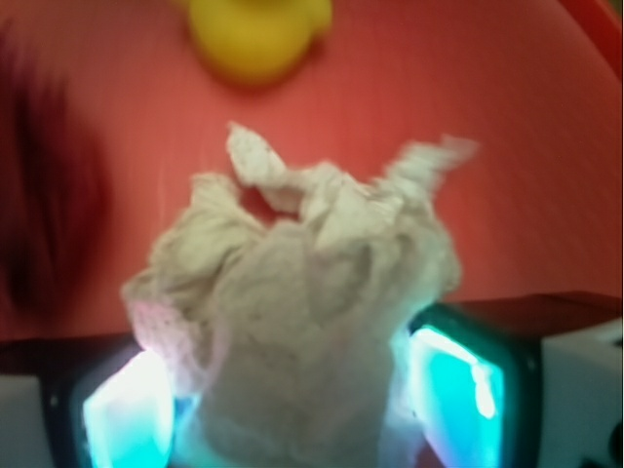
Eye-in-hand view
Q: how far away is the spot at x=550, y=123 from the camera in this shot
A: 3.6 in
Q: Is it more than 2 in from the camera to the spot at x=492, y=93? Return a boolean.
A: true
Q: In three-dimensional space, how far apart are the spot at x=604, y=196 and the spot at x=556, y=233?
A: 1.0 in
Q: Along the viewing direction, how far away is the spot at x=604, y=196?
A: 3.6 in
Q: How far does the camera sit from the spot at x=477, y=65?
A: 3.5 in
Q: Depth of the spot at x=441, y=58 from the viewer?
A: 3.5 in
